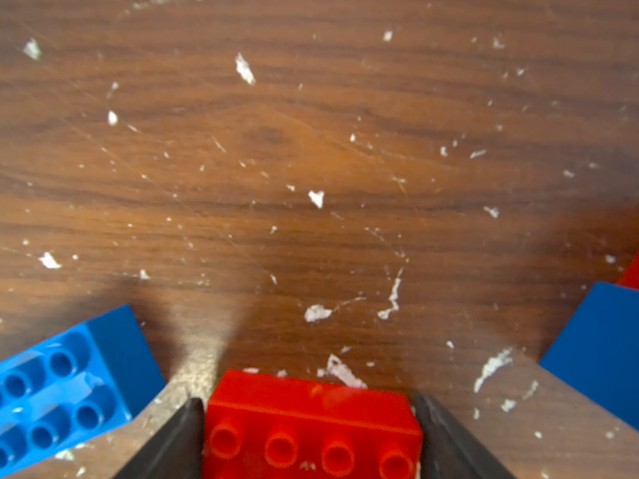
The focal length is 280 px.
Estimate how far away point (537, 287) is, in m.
0.09
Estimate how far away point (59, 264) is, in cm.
10.1
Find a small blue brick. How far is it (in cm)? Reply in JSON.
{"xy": [73, 387], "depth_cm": 8.4}
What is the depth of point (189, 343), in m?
0.10
